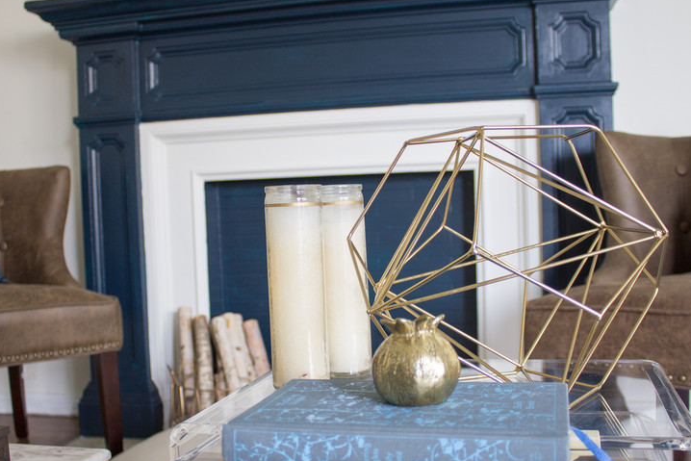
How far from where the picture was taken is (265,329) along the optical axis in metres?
2.54

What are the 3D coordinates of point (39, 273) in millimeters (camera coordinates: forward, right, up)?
(2201, -959, -136)

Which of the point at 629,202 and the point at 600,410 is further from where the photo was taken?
the point at 629,202

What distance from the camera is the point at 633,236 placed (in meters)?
1.87

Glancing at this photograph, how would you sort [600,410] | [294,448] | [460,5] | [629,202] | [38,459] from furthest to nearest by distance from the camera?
1. [460,5]
2. [629,202]
3. [38,459]
4. [600,410]
5. [294,448]

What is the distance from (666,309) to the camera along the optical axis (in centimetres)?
143

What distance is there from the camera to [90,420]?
8.12ft

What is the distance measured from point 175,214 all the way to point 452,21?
1.15 metres

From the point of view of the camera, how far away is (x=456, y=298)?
2.37 meters

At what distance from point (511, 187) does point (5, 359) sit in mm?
1543

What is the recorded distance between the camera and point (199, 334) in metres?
2.39

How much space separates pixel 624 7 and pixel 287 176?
1.21 metres

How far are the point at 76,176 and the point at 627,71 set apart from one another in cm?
196

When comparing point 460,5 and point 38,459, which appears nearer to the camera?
point 38,459

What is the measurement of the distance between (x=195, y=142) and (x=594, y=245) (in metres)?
1.81

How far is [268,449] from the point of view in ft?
1.87

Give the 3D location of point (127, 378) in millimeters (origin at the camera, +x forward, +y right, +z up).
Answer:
(2460, -764, -519)

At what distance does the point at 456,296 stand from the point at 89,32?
60.7 inches

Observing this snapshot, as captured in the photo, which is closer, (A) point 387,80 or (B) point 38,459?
(B) point 38,459

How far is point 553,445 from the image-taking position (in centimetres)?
52

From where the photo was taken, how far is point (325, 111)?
2.34 m

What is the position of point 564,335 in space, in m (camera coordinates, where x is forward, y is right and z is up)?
(1.53, 0.47, -0.23)

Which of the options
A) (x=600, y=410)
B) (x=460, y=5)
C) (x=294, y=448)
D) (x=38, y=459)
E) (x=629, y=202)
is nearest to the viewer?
(x=294, y=448)
